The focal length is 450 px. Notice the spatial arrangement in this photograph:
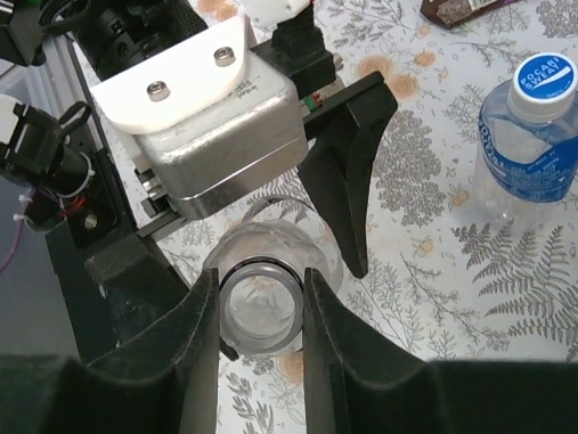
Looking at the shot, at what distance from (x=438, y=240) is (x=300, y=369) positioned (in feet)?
0.586

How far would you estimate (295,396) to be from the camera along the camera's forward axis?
0.419 metres

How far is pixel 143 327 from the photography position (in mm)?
499

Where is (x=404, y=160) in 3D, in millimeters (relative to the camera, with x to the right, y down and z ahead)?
(117, -58, 464)

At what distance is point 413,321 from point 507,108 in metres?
0.220

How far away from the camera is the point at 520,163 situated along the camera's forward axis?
0.276 m

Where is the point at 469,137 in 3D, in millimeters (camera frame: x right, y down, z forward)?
(178, -79, 450)

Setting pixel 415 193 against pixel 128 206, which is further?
pixel 128 206

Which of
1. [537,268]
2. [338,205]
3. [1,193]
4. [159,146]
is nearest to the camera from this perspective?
[159,146]

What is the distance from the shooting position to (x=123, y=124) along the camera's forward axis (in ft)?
0.363

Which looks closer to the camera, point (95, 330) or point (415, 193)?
point (415, 193)

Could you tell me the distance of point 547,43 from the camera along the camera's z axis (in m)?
0.457

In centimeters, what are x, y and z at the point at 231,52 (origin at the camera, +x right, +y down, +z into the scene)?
(-1.5, -4.3, 11.6)

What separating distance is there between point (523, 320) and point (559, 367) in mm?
398

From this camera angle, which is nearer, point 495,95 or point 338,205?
point 338,205

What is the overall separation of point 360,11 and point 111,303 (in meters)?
0.460

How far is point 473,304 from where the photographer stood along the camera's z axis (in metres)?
0.399

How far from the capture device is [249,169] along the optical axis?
119 millimetres

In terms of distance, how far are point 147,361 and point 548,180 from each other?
0.948 ft

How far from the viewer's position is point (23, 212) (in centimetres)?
60.7

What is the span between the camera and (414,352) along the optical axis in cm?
40.1

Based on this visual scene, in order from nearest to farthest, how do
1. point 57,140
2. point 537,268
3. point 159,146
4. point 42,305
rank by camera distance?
point 159,146 < point 537,268 < point 57,140 < point 42,305

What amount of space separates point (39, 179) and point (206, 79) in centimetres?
47.5
